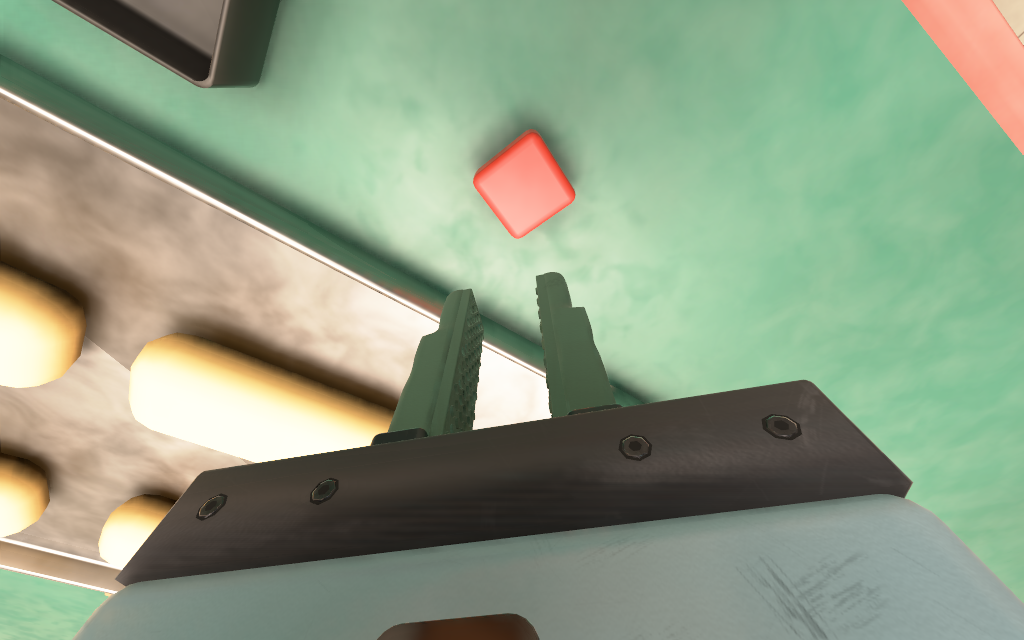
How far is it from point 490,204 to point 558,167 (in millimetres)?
47

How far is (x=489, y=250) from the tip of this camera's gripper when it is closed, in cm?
14.3

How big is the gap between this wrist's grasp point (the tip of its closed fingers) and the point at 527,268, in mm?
146

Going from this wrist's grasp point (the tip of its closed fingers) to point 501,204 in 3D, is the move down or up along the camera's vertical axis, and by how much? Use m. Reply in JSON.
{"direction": "up", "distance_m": 0.066}

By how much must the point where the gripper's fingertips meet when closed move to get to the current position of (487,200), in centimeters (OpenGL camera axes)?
(-1.4, 6.9, -8.9)

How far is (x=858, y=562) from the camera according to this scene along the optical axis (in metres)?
0.039

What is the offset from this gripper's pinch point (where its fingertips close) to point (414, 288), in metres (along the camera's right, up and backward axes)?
(-0.071, 0.017, -0.132)

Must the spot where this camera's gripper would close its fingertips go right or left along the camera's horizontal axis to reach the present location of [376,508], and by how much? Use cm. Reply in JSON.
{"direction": "left", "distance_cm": 1.9}

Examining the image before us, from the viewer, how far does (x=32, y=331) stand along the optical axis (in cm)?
26.1

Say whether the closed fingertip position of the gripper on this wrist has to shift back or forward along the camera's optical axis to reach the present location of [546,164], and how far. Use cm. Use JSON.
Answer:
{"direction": "forward", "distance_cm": 7.6}

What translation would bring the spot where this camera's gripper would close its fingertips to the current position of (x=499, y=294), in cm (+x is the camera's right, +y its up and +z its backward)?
(-0.9, 1.4, -15.4)

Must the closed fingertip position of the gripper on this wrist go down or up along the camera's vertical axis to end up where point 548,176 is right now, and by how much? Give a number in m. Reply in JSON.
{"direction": "up", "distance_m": 0.080}

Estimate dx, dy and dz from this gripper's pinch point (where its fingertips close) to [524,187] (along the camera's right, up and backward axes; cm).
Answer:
(0.9, 7.5, -8.3)

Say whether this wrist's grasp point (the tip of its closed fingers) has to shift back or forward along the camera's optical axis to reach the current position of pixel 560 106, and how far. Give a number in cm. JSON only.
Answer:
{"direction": "forward", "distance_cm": 8.5}

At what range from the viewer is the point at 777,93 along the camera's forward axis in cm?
23.4

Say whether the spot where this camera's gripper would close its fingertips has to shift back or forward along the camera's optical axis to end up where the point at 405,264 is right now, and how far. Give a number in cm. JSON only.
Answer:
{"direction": "forward", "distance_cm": 14.0}

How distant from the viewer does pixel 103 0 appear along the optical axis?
20.0 centimetres

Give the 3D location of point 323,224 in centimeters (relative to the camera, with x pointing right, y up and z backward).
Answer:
(-13.6, 6.9, -27.7)

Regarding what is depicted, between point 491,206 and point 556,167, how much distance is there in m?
0.046

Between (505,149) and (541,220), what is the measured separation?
1.89 inches
